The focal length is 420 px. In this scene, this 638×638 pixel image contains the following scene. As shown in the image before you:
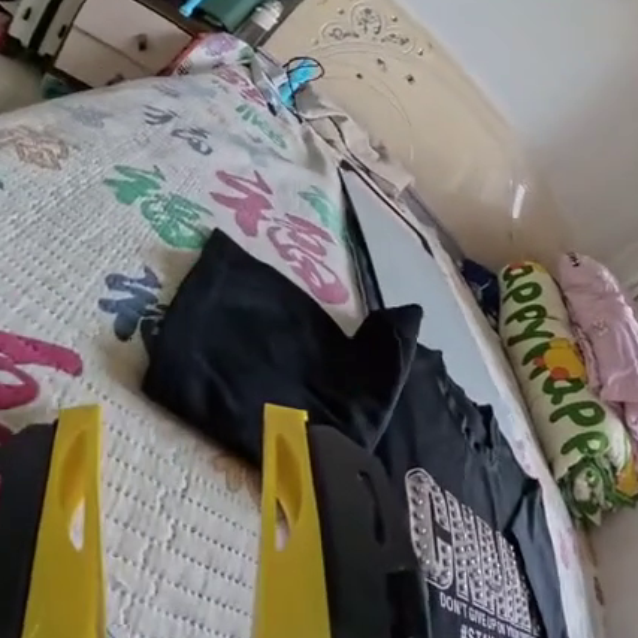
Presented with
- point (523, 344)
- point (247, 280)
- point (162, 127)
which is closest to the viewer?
point (247, 280)

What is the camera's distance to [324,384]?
34.9 cm

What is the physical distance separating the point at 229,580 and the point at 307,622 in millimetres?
161

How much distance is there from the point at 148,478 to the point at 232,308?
0.169m

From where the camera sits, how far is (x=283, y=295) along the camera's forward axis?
41.3 cm

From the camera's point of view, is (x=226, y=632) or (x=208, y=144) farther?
(x=208, y=144)

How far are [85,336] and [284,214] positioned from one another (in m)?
0.460

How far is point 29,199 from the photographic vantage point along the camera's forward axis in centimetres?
25.0

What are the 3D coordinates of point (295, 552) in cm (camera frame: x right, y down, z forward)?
(-0.3, 4.4, 7.2)

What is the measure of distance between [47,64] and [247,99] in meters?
1.091

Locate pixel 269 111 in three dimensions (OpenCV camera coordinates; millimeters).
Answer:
(-113, -621, 1195)

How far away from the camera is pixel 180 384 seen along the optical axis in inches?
9.09

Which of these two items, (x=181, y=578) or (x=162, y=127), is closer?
(x=181, y=578)

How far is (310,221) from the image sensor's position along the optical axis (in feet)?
2.279

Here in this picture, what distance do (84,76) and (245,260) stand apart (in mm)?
1509

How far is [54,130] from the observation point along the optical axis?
346 millimetres

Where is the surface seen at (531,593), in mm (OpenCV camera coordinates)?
(334, 359, 493)

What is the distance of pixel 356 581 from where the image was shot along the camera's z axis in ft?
0.225

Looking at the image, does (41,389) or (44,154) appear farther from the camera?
(44,154)

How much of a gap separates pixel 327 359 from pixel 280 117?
106.0 cm

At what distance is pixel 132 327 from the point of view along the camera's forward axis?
247 mm

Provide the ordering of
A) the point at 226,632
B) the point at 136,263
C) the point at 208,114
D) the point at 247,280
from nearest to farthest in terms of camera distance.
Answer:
the point at 226,632, the point at 136,263, the point at 247,280, the point at 208,114

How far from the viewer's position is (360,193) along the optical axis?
1.218m
